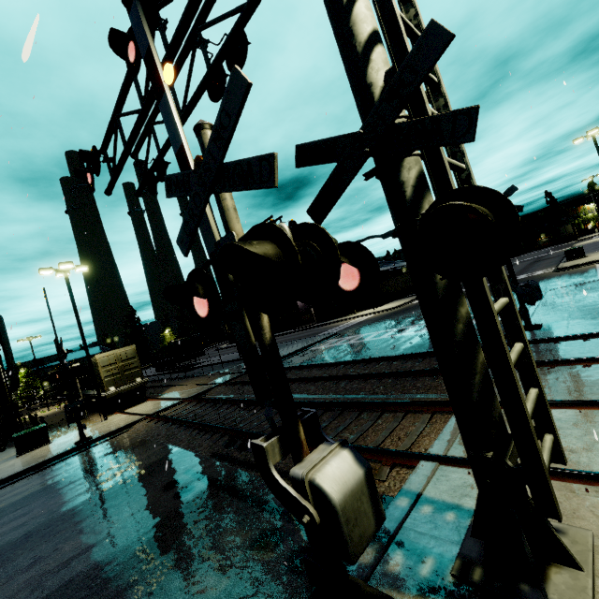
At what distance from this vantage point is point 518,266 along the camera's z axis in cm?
4519

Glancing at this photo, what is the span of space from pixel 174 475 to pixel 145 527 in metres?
2.05

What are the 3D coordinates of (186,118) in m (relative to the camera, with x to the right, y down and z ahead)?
(-2.43, -3.90, 6.45)

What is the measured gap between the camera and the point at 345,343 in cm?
2205

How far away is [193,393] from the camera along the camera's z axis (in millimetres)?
18594

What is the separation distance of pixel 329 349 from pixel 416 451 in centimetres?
1559

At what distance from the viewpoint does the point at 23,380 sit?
6631 cm

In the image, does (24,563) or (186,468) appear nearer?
(24,563)

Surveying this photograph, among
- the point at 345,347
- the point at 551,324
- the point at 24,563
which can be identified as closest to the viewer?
the point at 24,563

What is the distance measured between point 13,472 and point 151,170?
46.8ft

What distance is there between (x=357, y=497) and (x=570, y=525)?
101 inches

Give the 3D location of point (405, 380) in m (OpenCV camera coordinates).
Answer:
(3.44, 2.62, 9.69)

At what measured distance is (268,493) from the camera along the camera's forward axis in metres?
5.98

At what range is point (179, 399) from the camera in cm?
1780

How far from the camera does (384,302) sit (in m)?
55.3

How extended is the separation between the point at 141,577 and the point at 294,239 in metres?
5.86

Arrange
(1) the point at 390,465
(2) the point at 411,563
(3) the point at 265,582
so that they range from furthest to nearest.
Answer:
(1) the point at 390,465, (3) the point at 265,582, (2) the point at 411,563

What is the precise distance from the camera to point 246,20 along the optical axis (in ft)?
15.6

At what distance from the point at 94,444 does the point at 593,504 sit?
17513mm

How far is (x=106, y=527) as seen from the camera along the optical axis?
21.5ft

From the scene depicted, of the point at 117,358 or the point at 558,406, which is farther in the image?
the point at 117,358

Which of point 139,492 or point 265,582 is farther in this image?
point 139,492

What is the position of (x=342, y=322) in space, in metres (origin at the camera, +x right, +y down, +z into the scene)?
(5.77, 3.11, 40.59)
